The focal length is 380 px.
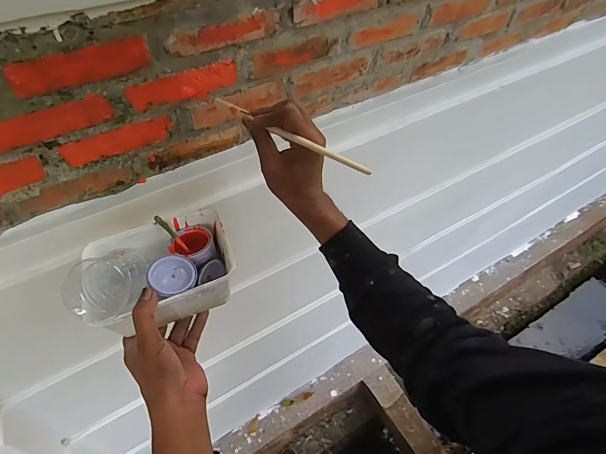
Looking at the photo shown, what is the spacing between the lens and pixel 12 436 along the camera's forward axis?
0.78 m

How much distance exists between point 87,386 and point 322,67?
0.95m

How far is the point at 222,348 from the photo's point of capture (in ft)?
2.94

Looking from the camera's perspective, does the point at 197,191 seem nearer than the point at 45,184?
No

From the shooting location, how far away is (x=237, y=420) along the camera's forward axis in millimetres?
1532

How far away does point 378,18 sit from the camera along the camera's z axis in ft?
2.04

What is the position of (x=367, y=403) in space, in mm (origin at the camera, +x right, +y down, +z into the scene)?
(275, 765, 1704)

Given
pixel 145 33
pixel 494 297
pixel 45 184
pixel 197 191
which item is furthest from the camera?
pixel 494 297

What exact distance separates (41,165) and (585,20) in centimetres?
121.2

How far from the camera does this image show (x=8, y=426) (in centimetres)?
78.4

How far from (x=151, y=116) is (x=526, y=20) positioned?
79.8cm

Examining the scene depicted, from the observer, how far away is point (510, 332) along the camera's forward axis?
2.02 metres

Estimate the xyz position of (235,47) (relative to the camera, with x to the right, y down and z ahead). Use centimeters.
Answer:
(-9.4, -24.9, 52.4)

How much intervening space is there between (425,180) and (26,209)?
195.6 cm

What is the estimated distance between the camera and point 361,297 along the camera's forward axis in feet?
1.53

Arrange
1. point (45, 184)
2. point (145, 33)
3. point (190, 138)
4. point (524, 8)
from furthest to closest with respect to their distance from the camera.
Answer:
point (524, 8) → point (190, 138) → point (45, 184) → point (145, 33)

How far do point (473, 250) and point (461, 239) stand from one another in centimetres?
7.4

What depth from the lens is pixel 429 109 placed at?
0.83 meters

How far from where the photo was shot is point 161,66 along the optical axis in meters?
0.49

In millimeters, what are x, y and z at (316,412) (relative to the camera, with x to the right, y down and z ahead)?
(56, 789, 1666)

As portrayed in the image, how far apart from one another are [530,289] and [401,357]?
76.11 inches

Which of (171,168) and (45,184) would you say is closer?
(45,184)
